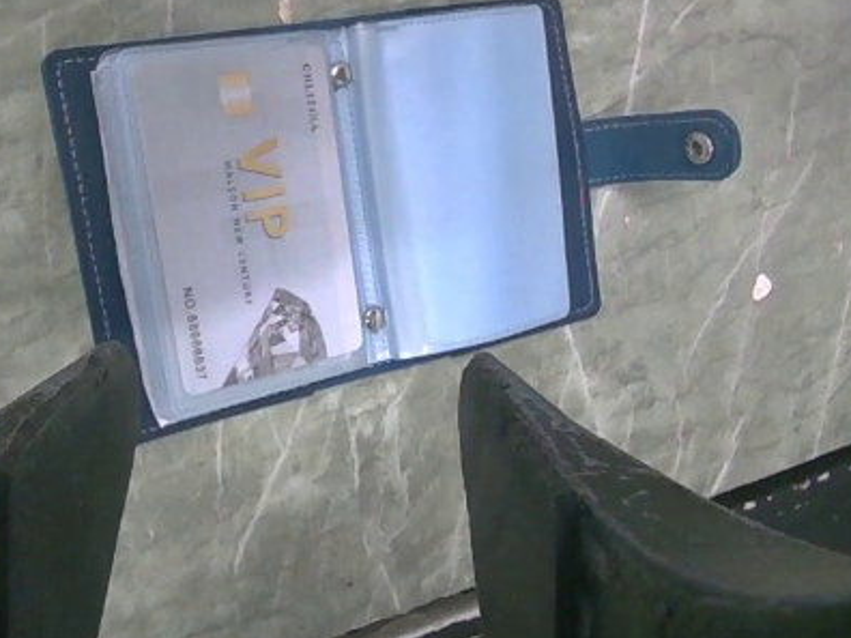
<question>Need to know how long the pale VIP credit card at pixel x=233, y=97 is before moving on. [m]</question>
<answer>around 0.088 metres</answer>
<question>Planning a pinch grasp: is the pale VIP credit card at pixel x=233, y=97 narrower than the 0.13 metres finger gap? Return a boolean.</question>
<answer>true</answer>
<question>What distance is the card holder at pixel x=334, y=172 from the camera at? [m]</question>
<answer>around 0.255 metres</answer>
